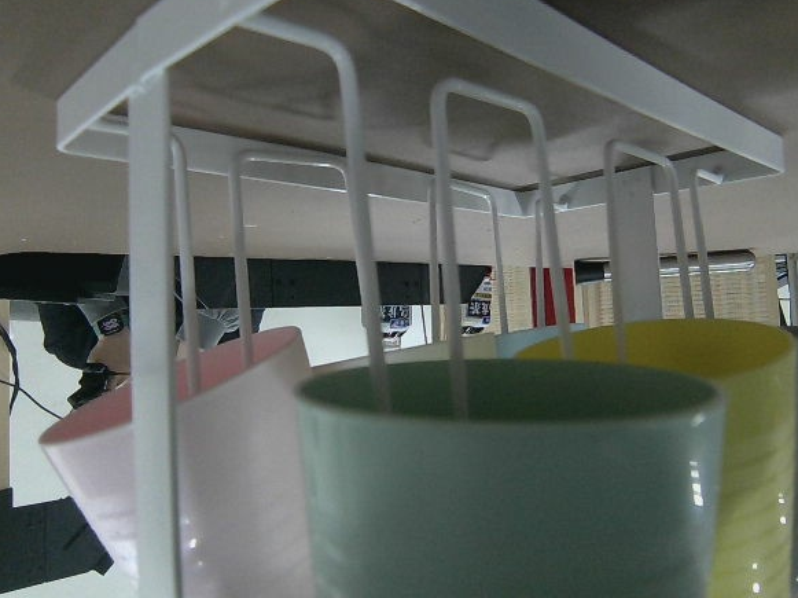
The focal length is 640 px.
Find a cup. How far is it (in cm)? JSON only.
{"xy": [572, 487], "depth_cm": 8.1}
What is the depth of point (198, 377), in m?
0.176
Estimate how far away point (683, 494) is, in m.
0.089
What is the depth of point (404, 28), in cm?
14.6
